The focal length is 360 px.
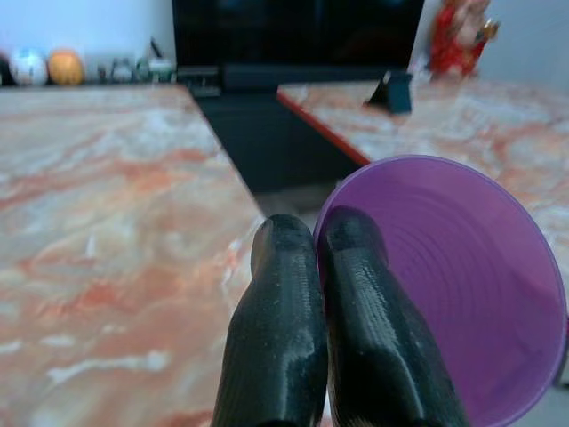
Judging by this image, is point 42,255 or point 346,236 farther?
point 42,255

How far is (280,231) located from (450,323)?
0.08 meters

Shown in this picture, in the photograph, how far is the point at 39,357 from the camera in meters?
0.24

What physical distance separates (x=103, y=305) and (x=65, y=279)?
0.158 ft

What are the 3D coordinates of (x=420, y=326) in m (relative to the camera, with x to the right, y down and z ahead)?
(0.023, 0.020, 0.062)

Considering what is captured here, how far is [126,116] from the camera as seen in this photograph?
0.61m

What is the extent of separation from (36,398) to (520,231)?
0.27 meters

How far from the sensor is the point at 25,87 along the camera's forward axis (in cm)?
109.8

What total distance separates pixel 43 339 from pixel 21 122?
1.495 feet

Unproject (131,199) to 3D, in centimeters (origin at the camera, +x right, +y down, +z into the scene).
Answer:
(-17.7, -1.5, 40.1)

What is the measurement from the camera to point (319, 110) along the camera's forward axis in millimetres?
712

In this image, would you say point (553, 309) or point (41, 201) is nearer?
point (553, 309)

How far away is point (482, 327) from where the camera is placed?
0.12 meters

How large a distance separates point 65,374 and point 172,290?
0.09 meters

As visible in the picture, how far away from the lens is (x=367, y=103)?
767 mm

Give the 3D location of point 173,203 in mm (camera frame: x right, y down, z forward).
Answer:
(-129, -11, 401)

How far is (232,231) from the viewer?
14.49 inches

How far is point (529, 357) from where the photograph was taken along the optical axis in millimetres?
97

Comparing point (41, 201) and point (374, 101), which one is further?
point (374, 101)

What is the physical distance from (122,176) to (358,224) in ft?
1.38

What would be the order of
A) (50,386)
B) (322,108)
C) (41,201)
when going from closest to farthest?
(50,386) → (41,201) → (322,108)

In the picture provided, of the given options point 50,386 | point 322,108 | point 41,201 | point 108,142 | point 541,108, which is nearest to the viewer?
point 50,386

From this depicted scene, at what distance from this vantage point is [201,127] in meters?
0.59
